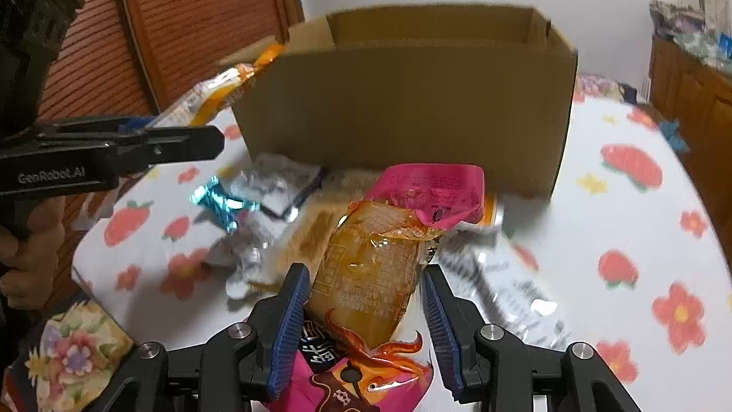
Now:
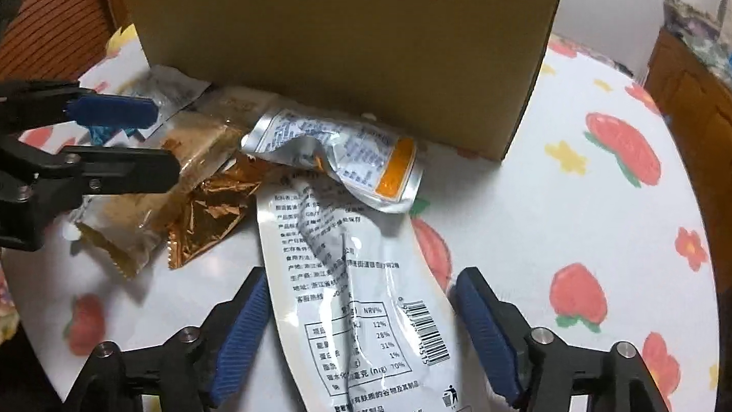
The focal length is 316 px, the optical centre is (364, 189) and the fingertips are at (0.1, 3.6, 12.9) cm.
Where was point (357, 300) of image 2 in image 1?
[493, 290]
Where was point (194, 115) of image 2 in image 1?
[329, 194]
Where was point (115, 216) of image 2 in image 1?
[281, 270]
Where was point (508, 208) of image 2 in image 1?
[562, 225]
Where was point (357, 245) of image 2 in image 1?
[483, 260]
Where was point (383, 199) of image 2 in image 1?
[483, 227]
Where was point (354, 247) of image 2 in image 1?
[481, 261]
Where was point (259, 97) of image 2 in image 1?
[373, 176]
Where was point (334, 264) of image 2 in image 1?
[471, 275]
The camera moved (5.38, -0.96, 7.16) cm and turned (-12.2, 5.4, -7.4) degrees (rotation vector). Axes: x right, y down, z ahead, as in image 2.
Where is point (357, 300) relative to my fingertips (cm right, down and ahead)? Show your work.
In image 1: (493, 290)
Lens distortion: too large to triangulate
Depth ~ 9.9 cm
Right of the camera = (x - centre x) * depth / focal length = (357 - 364) * 9.9 / 316 = -0.2 cm
Down from the camera = (y - centre y) * depth / focal length = (300 - 189) * 9.9 / 316 = 3.5 cm
Offset = (right, down, depth) - fingertips = (-0.2, 3.5, 9.9) - (0.1, 3.6, 12.9) = (-0.3, -0.1, -3.0) cm
Between the fingers? maybe
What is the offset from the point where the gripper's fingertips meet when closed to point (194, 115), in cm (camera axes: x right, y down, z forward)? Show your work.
In image 1: (329, 194)
Lens distortion: too large to triangulate
Depth ~ 16.3 cm
Right of the camera ~ -10.0 cm
Down from the camera ~ -4.3 cm
Offset = (right, down, depth) - fingertips = (-10.0, -4.3, 16.3) - (0.1, 3.6, 12.9) = (-10.1, -7.9, 3.4) cm
Between the fingers? no
